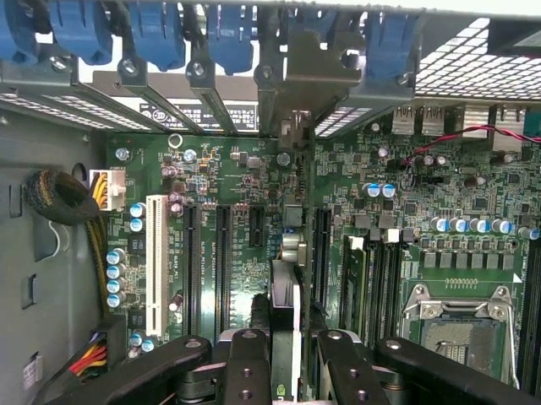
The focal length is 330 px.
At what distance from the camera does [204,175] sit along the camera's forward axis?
0.208 meters

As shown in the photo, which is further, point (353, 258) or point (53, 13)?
point (353, 258)

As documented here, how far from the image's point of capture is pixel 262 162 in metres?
0.209

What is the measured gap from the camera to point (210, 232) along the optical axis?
0.692 ft

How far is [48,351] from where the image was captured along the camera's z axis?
0.550 feet

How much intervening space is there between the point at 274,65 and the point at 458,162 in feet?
0.543

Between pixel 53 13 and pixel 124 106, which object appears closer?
pixel 53 13

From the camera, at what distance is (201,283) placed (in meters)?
0.213

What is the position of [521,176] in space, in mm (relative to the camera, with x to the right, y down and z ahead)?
(164, -19, 214)

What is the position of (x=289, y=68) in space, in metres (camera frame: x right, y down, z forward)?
(0.006, -0.040, 0.097)

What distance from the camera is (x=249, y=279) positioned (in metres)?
0.214

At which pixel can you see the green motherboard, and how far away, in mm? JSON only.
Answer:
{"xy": [236, 181], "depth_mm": 209}

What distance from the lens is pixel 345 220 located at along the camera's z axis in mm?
213

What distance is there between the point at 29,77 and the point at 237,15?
6.5cm

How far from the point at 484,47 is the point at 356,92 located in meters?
0.049

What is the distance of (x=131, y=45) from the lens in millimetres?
94

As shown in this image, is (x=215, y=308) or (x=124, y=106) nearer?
(x=124, y=106)

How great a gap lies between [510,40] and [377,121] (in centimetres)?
12.3

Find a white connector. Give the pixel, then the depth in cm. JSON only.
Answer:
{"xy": [155, 262], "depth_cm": 20.1}

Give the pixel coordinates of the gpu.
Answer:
(286, 296)

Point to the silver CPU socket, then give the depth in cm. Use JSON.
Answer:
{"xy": [461, 328], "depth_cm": 21.9}
